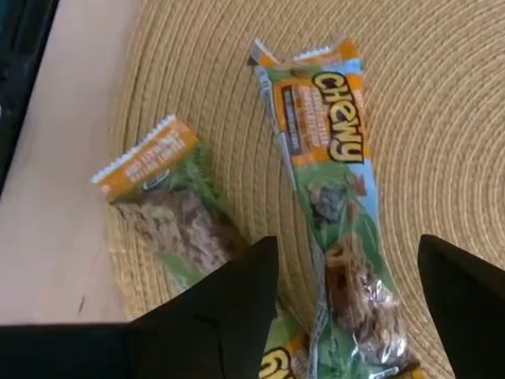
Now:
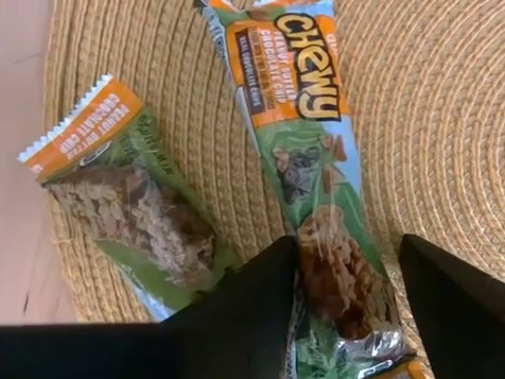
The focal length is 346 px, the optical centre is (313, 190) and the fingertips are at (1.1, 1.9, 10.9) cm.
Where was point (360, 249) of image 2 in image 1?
[375, 270]
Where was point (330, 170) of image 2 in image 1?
[353, 203]
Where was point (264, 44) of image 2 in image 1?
[304, 98]
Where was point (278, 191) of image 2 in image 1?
[310, 219]
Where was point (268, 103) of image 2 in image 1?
[305, 147]
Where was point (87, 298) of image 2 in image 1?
[136, 301]
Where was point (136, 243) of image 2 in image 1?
[189, 257]
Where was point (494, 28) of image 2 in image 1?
[496, 87]
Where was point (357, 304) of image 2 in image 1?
[370, 316]
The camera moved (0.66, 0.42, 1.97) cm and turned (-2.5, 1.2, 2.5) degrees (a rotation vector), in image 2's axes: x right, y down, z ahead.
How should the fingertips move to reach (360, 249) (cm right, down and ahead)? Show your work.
Match in image 1: (375, 270)
Lens distortion: small, but the point shifts too little to triangulate reliably
Depth by eye ≈ 9.4 cm
Right of the camera = (x - centre x) × depth / focal length = (360 - 313) × 9.4 / 346 = 1.3 cm
Down from the camera = (y - centre y) × depth / focal length = (249 - 190) × 9.4 / 346 = 1.6 cm
From the fingertips = (right, down, depth) - fingertips = (1.3, 1.6, 9.4) - (1.1, 1.9, 10.9) = (0.2, -0.3, -1.5) cm
Would closing now pinch that exact spot? yes
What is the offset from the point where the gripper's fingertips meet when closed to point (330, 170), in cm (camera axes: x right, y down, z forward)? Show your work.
Match in image 1: (353, 203)
Lens distortion: small
Corrected for the turn = (353, 203) rotated by (2.5, -1.2, -2.5) degrees = (346, 186)
Disparity in x = 346 - 330 = 16 px
Pixels from centre = 346 - 313 = 33 px
Depth = (focal length × move right - pixels from centre × move ahead) / disparity = (346 × 0.66 - 33 × 1.97) / 16 = (228.36 - 65.01) / 16 = 163.35 / 16 = 10.2 cm
Right of the camera = (x - centre x) × depth / focal length = (330 - 313) × 10.2 / 346 = 0.5 cm
Down from the camera = (y - centre y) × depth / focal length = (170 - 190) × 10.2 / 346 = -0.6 cm
From the fingertips = (right, down, depth) - fingertips = (0.5, -0.6, 10.2) - (1.1, 1.9, 10.9) = (-0.6, -2.5, -0.7) cm
Would closing now pinch that exact spot? no
